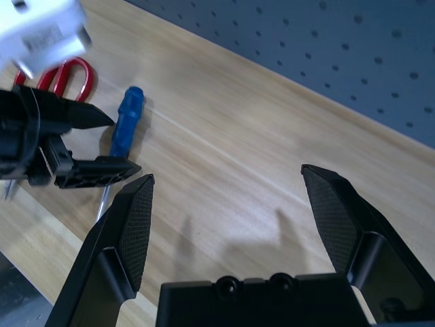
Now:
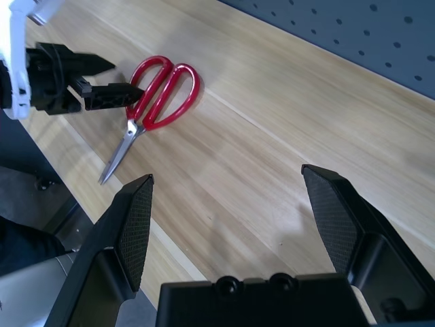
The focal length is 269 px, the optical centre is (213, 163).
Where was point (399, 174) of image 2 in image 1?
[294, 155]
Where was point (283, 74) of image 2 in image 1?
[191, 72]
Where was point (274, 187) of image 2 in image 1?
[188, 178]
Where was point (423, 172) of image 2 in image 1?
[312, 152]
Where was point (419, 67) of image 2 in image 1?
[300, 63]
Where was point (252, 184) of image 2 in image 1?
[167, 176]
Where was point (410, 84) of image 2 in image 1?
[297, 79]
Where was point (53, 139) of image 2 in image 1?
out of view
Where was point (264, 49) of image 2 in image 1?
[173, 49]
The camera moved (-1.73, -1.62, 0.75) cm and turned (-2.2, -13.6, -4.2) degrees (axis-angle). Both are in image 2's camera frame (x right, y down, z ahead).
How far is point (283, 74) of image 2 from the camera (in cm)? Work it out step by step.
Same point in image 1: (191, 72)
Lens distortion: small
With the camera's turn undone = (191, 72) rotated by (2.2, 13.6, 4.2) degrees = (263, 60)
Disparity in x = 263 − 283 = -20 px
Pixels from centre = 263 − 213 = 50 px
Depth = (focal length × move right − pixels from centre × move ahead) ÷ disparity = (269 × (-1.73) − 50 × 0.75) ÷ (-20) = (-465.37 − 37.5) ÷ (-20) = -502.87 ÷ (-20) = 25.1 cm
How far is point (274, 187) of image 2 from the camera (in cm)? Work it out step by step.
Same point in image 1: (188, 178)
Lens distortion: small
With the camera's turn undone = (188, 178) rotated by (2.2, 13.6, 4.2) degrees = (251, 168)
Disparity in x = 251 − 274 = -23 px
Pixels from centre = 251 − 213 = 38 px
Depth = (focal length × move right − pixels from centre × move ahead) ÷ disparity = (269 × (-1.73) − 38 × 0.75) ÷ (-23) = (-465.37 − 28.5) ÷ (-23) = -493.87 ÷ (-23) = 21.5 cm
